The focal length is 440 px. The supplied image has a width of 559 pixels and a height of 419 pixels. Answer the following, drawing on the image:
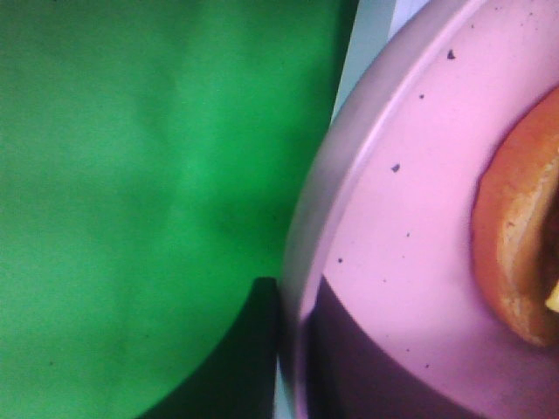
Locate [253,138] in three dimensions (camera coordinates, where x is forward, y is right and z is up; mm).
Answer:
(220, -13, 28)

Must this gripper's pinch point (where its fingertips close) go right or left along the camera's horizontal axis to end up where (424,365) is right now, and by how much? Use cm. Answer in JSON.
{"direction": "right", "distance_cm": 4.4}

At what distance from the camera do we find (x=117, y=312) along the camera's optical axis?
204mm

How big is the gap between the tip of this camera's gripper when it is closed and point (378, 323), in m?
0.03

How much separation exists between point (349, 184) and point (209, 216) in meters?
0.14

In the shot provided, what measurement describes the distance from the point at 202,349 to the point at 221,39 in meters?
0.15

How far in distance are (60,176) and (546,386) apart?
0.21 metres

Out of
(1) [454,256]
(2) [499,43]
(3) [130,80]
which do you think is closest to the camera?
(2) [499,43]

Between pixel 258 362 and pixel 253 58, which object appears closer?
pixel 258 362

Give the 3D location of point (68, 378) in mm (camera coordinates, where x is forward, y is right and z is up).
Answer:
(199, -95, -83)

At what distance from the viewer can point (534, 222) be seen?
0.13 meters

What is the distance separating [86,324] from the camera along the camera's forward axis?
19.8 cm

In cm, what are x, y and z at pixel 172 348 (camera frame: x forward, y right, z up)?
(22.1, -5.4, -7.8)

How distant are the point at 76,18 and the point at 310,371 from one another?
16.3cm

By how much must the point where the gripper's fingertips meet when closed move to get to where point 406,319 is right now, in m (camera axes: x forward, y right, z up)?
(0.024, 0.035, -0.001)

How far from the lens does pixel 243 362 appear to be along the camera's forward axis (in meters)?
0.08

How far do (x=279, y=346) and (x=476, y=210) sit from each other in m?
0.08

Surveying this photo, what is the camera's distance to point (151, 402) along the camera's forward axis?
0.723 feet

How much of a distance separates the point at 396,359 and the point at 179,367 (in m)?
0.13

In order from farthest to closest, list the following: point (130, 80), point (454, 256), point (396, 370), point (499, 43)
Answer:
point (130, 80), point (454, 256), point (499, 43), point (396, 370)

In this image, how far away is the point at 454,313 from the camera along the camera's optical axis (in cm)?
14.9

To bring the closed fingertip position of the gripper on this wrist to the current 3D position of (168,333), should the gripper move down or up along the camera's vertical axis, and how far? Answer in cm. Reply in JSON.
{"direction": "down", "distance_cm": 3.0}

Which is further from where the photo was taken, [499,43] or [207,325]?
[207,325]

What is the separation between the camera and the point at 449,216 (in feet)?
0.45

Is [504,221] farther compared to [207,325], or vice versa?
[207,325]

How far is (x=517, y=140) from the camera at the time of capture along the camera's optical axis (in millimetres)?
134

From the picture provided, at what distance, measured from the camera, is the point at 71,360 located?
198 millimetres
